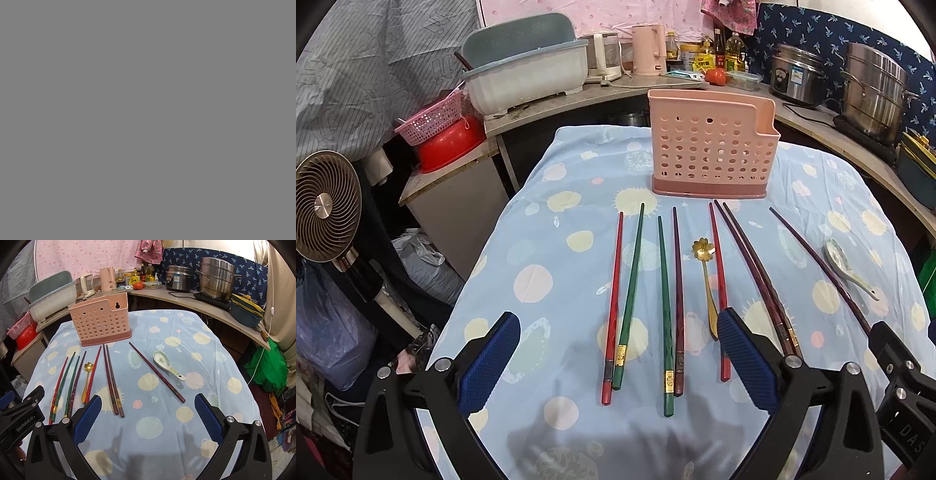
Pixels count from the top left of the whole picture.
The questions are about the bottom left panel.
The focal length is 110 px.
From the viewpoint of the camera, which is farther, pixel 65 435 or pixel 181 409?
pixel 181 409

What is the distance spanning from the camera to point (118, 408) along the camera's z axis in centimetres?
20.7

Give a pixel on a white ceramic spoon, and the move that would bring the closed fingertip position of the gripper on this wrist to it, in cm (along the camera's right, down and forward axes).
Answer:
[165,364], offset (4.2, -3.7, 15.9)

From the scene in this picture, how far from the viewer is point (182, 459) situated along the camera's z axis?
0.136m

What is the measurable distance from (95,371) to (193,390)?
0.796ft

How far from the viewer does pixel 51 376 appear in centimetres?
26.0

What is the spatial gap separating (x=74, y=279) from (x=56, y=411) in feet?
3.510

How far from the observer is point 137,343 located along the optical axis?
0.350 meters

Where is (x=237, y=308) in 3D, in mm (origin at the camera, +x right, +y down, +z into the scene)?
(500, -318, 439)

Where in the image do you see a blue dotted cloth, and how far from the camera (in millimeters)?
(185, 350), 318 millimeters

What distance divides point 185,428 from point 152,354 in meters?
0.206

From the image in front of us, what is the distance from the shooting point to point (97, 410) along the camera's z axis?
9.9cm

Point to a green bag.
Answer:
[268, 364]

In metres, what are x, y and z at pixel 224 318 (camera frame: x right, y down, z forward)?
(0.418, -0.252, 0.491)

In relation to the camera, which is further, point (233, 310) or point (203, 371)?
point (233, 310)

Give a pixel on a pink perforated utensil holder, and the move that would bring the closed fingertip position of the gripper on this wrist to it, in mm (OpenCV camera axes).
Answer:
[100,323], offset (-147, -161, 184)

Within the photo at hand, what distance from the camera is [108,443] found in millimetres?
159

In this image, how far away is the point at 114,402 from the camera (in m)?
0.217

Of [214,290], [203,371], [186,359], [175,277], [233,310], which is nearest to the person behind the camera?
[203,371]

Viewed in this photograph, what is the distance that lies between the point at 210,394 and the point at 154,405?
126 mm

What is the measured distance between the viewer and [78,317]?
0.282 metres

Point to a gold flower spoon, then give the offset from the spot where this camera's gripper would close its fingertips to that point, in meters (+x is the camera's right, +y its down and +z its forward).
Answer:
(87, 380), offset (-0.156, 0.005, 0.129)
